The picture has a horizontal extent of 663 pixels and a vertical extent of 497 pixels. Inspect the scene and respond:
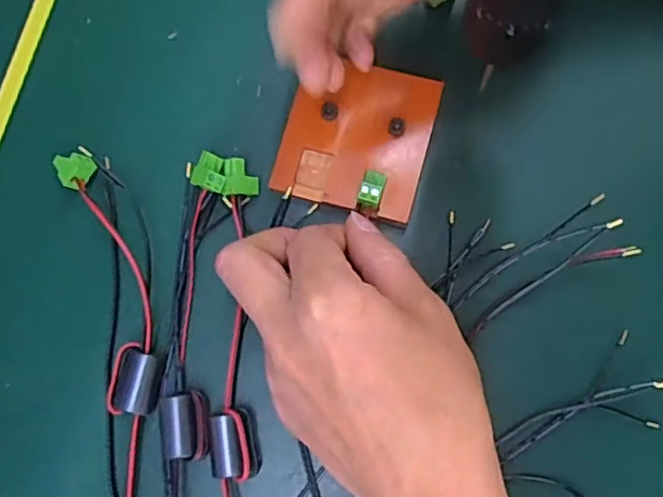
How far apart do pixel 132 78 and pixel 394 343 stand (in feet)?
0.703

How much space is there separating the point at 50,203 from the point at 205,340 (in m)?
0.112

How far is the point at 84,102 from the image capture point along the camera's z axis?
14.03 inches

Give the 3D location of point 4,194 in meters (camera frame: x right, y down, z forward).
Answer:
(-0.173, -0.028, 0.348)

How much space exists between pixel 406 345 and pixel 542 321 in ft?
0.338

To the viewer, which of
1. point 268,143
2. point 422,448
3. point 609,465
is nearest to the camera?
point 422,448

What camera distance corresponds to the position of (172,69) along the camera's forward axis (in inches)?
14.12

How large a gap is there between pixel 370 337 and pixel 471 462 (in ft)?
0.189

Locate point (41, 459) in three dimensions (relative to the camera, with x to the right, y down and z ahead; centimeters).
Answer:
(-14.2, 10.4, 32.2)

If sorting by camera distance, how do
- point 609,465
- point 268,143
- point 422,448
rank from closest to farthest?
point 422,448 < point 609,465 < point 268,143

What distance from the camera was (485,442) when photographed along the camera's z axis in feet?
0.804

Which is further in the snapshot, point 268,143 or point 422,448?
point 268,143

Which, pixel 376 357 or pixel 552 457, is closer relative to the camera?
pixel 376 357

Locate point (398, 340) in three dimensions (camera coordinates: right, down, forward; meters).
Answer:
(0.025, 0.035, 0.251)

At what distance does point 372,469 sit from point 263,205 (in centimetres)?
14.8

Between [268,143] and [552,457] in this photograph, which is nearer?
[552,457]

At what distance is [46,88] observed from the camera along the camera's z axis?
35.9cm

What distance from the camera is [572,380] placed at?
31.4cm

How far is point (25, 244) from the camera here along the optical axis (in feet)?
1.126

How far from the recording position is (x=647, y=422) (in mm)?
311

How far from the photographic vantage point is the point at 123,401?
12.28 inches

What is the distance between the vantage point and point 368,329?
248 millimetres

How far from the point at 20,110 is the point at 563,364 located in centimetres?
31.3
